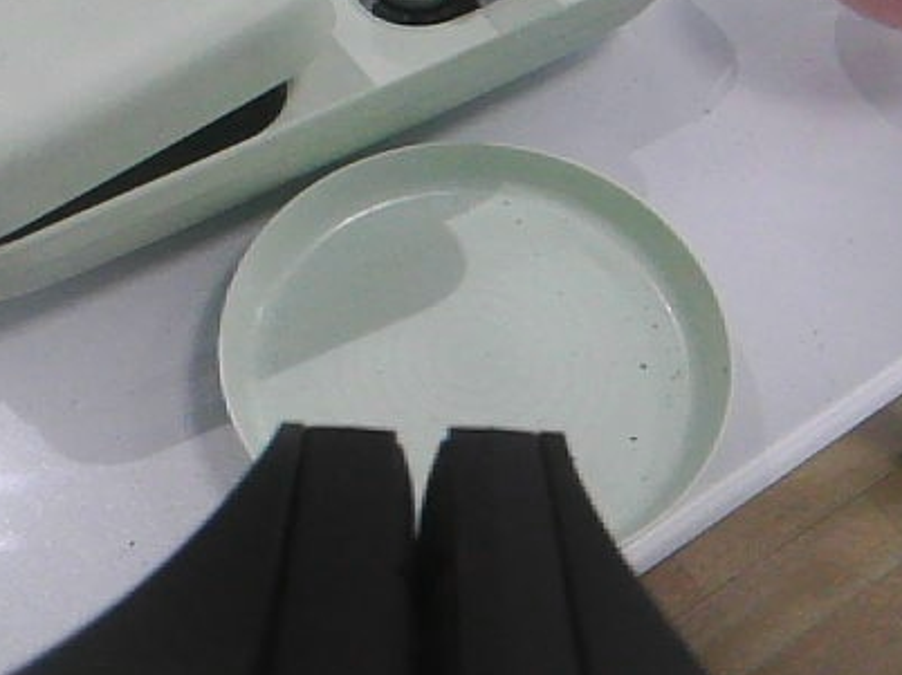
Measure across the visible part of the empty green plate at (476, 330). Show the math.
Actual span ≈ 18.6 cm
Opposite edges: (237, 273), (730, 380)
Span in pixels = √((730 - 237)² + (380 - 273)²) = 504 px
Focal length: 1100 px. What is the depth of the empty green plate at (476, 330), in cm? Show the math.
Distance from the camera = focal length × actual span / span in pixels = 1100 × 18.6 / 504 = 40.6 cm
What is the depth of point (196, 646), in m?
0.08
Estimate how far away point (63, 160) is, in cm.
35.6
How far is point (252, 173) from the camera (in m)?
0.41
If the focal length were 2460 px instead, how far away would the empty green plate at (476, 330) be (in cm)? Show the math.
Distance from the camera = focal length × actual span / span in pixels = 2460 × 18.6 / 504 = 90.8 cm
